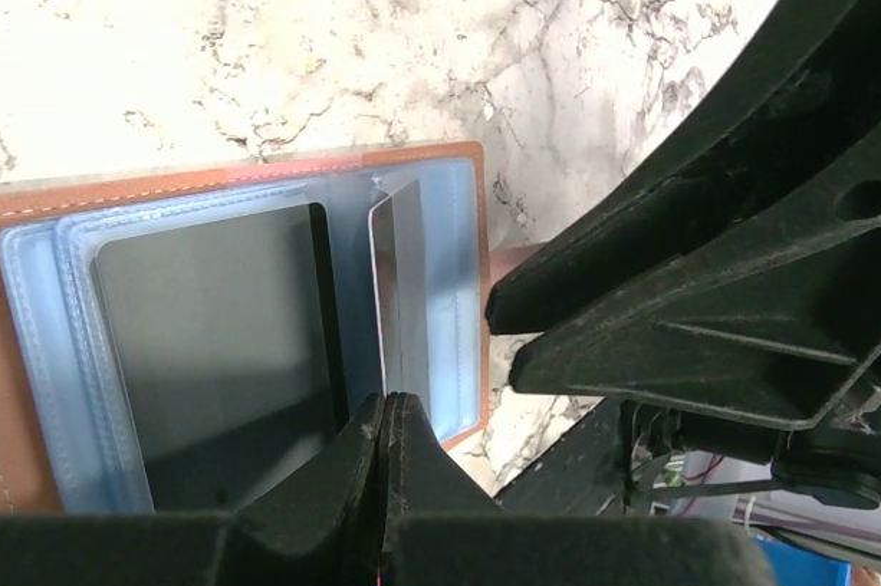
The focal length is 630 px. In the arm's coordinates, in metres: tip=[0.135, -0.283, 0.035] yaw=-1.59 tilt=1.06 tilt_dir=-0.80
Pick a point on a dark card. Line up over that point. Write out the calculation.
Dark card: at (211, 336)
Where the gripper would land: (321, 387)
Offset right in the image ≈ -0.031 m
Offset up in the image ≈ 0.019 m
Image right, in the arm's axes = (cos(yaw), sin(yaw)) = (cos(-1.59), sin(-1.59)) = (-0.019, -1.000)
Image up, in the arm's axes = (-sin(yaw), cos(yaw)) = (1.000, -0.019)
Move = offset right × image right + offset up × image up = -0.031 × (-0.019, -1.000) + 0.019 × (1.000, -0.019) = (0.020, 0.031) m
Goal = tip + move = (0.135, -0.283) + (0.020, 0.031) = (0.155, -0.252) m
Distance to move = √(0.020² + 0.031²) = 0.037 m
Already lined up (within 0.02 m)? 0.037 ≥ 0.02, so no
